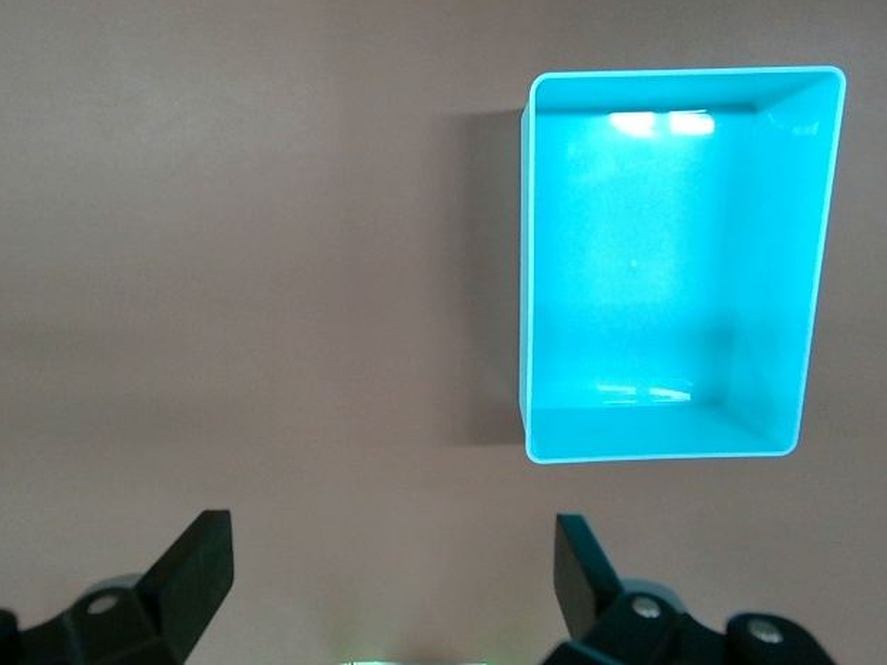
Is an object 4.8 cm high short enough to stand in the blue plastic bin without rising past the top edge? yes
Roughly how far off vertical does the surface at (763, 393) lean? 3 degrees
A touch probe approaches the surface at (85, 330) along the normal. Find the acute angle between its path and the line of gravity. 0 degrees
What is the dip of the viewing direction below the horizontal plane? 76 degrees
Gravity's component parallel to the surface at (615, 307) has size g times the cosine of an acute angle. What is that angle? 89 degrees
